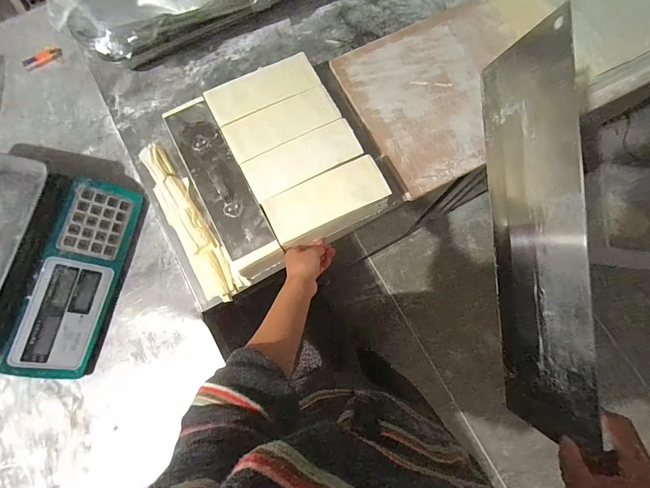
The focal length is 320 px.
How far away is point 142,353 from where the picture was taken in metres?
0.58

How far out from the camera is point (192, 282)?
598 millimetres

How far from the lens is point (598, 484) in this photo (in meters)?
0.30

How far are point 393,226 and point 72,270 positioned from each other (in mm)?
1108

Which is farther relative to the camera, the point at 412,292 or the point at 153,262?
the point at 412,292

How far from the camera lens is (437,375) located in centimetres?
128.6

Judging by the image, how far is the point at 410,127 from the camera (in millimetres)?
645

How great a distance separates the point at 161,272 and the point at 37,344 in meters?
0.21

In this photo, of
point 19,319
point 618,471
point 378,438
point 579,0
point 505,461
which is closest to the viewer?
point 618,471

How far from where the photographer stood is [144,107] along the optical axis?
671 mm

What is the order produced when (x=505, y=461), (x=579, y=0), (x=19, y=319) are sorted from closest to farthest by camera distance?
(x=19, y=319), (x=579, y=0), (x=505, y=461)

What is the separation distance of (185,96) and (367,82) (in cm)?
38.3

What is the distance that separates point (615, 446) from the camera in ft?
0.97

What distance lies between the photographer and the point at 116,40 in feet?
1.84

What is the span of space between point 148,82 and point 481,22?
722 mm

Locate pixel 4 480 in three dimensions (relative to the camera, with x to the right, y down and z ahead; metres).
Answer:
(-0.499, 0.368, 0.502)

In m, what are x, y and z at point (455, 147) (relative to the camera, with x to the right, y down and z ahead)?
(0.258, -0.191, 0.635)

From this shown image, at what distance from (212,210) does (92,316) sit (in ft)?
0.96

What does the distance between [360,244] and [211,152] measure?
89.3cm

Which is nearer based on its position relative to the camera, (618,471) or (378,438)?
(618,471)

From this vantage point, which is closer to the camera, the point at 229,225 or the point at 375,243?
the point at 229,225

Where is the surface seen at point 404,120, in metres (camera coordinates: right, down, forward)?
(0.160, -0.249, 0.650)

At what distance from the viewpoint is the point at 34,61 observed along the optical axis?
0.70 metres
